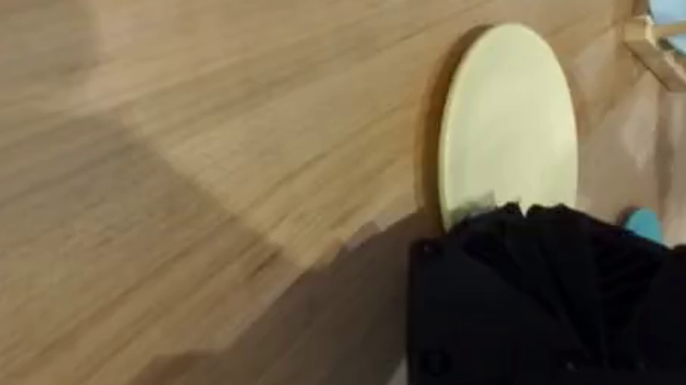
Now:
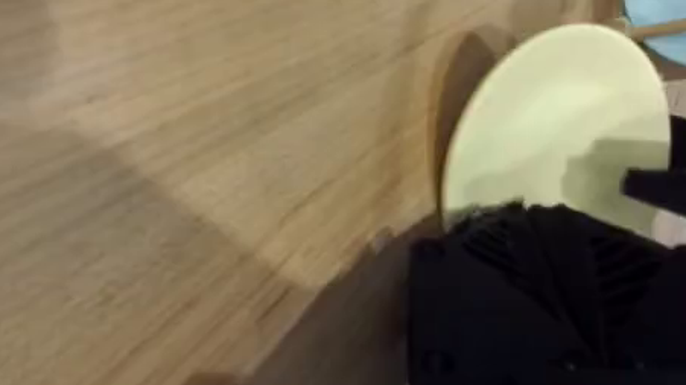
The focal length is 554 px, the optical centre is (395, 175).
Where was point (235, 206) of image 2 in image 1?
[228, 169]
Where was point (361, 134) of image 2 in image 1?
[356, 113]
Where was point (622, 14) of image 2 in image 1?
[646, 12]
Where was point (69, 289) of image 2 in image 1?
[72, 228]
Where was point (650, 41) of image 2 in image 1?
[672, 39]
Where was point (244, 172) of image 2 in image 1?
[238, 139]
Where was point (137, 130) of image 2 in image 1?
[138, 93]
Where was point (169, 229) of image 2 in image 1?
[165, 184]
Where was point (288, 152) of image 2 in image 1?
[282, 125]
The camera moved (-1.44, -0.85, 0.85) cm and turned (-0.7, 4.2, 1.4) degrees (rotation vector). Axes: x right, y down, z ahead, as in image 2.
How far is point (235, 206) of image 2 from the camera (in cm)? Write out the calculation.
Same point in image 1: (228, 169)
Lens distortion: small
Corrected for the turn = (228, 169) rotated by (0.7, -4.2, -1.4) degrees = (182, 167)
Shift in x = 182 − 235 = -53 px
Pixels from centre = 182 − 395 = -213 px
Depth = (focal length × move right − pixels from centre × move ahead) ÷ shift = (554 × (-1.44) − (-213) × 0.85) ÷ (-53) = (-797.76 − (-181.05)) ÷ (-53) = -616.71 ÷ (-53) = 11.6 cm
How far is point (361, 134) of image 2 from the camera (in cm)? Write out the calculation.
Same point in image 1: (356, 113)
Lens distortion: small
Corrected for the turn = (356, 113) rotated by (0.7, -4.2, -1.4) degrees = (313, 107)
Shift in x = 313 − 361 = -48 px
Pixels from centre = 313 − 395 = -82 px
Depth = (focal length × move right − pixels from centre × move ahead) ÷ shift = (554 × (-1.44) − (-82) × 0.85) ÷ (-48) = (-797.76 − (-69.7)) ÷ (-48) = -728.06 ÷ (-48) = 15.2 cm
